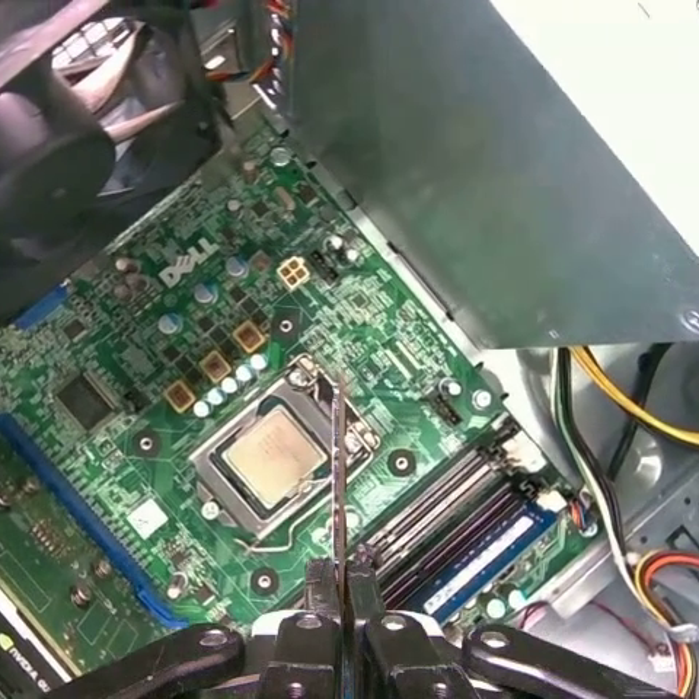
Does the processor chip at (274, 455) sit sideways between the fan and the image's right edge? yes
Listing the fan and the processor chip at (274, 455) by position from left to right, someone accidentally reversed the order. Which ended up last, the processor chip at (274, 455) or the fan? the fan
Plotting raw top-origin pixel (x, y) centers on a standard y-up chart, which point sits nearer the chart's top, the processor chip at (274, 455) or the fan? the processor chip
